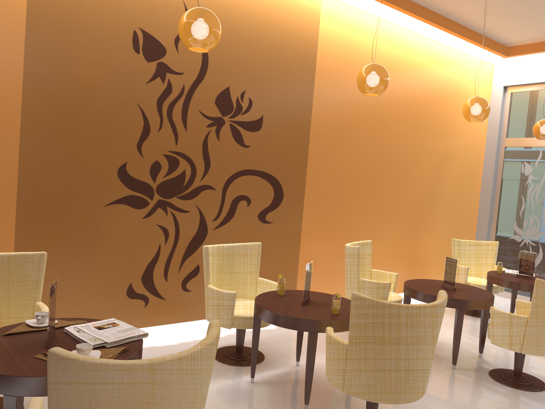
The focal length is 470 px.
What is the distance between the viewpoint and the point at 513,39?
700 cm

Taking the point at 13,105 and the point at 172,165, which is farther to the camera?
the point at 172,165

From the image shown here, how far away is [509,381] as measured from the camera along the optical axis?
428 centimetres

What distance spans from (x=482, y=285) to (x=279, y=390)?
383cm

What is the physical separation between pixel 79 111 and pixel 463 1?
466 centimetres

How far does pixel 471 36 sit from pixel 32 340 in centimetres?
669

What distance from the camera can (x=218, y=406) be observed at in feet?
11.1

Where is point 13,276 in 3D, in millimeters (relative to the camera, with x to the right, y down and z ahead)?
(-1814, 501, 3300)

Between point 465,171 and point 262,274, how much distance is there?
429 cm

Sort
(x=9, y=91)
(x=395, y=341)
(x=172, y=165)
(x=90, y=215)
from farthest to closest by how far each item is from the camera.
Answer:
(x=172, y=165) > (x=90, y=215) > (x=9, y=91) > (x=395, y=341)

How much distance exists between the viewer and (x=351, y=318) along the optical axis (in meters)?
2.89

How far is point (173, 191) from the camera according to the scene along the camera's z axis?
466cm

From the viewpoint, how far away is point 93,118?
4137 mm

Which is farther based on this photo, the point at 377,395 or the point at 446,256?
the point at 446,256

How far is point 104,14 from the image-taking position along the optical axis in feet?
13.5

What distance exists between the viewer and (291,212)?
5.61 meters

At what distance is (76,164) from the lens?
13.4ft

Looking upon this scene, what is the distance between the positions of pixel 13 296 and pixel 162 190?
168 centimetres

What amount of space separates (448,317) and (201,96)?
430cm

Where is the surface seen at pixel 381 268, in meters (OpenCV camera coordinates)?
(1.56, 0.91, 6.74)

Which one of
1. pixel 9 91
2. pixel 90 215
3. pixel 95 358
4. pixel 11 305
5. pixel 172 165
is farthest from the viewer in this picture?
pixel 172 165

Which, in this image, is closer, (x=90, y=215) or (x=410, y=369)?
(x=410, y=369)

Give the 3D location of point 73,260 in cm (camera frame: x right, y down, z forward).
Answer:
(-175, 49, 415)
